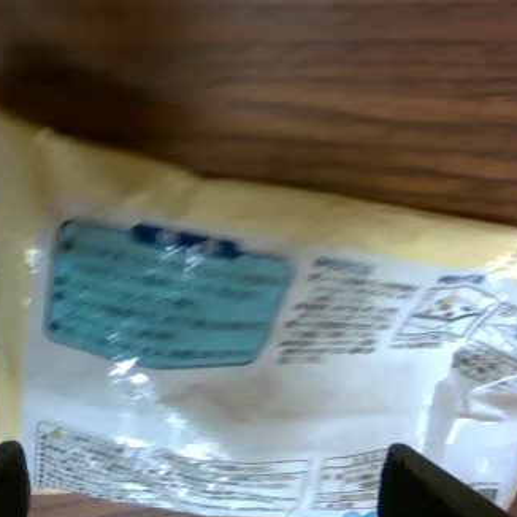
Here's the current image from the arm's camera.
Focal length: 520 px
How far ahead of the fingertips is the snack packet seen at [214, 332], measured along the gripper's pointing direction? No need to be exact.
Answer:
0.07 m from the fingertips.
